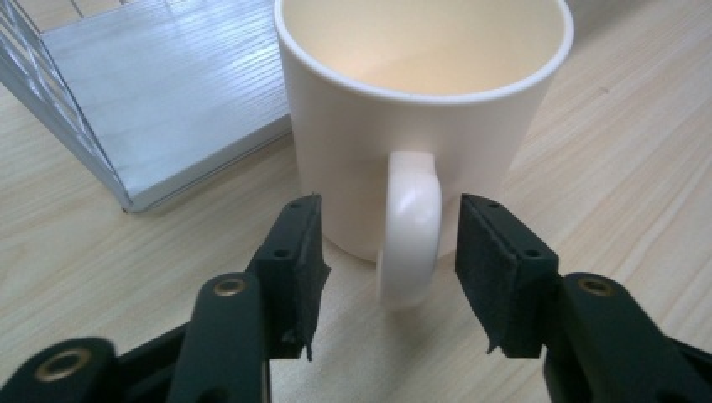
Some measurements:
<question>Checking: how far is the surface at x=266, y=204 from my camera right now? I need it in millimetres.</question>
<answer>It's about 172 millimetres away.</answer>
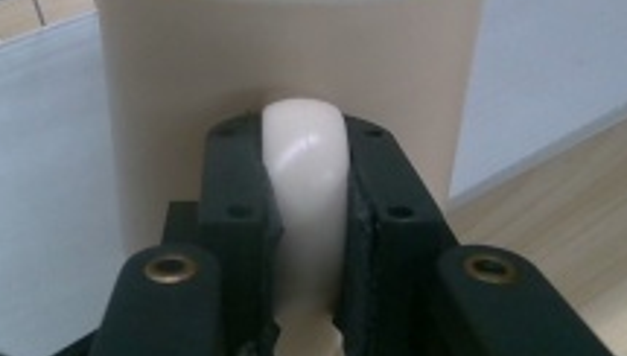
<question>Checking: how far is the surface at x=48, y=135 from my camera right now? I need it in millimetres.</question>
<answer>It's about 219 millimetres away.</answer>
